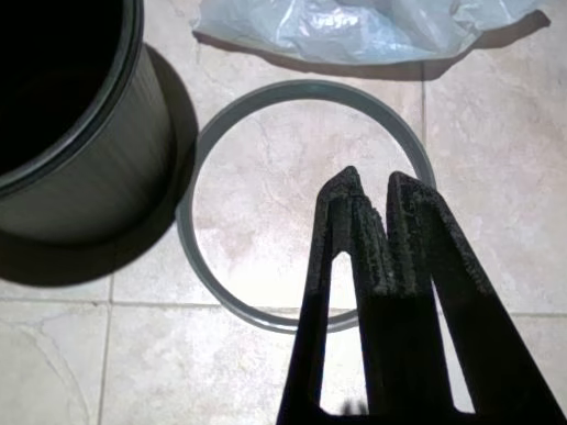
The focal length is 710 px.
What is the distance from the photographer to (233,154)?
72.2cm

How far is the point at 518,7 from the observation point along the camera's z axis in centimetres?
67.3

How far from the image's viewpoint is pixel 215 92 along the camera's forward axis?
74.1cm

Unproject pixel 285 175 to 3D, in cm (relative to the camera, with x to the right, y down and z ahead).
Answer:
(0.1, -3.8, 71.4)

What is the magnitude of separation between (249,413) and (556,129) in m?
0.417

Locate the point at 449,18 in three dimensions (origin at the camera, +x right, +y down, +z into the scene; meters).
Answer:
(0.153, -0.179, 0.646)

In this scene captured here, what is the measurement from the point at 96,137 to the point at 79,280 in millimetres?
266

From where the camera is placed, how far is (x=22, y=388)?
0.679 meters

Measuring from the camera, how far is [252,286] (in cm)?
68.9

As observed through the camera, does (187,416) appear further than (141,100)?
Yes

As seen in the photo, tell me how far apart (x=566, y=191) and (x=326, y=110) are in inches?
10.08

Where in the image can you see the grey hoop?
(303, 202)

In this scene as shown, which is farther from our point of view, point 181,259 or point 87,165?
point 181,259

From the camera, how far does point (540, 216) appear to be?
0.692m

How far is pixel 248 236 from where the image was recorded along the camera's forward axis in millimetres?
702

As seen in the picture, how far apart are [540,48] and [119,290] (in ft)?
1.628

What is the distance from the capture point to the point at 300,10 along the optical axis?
26.90 inches
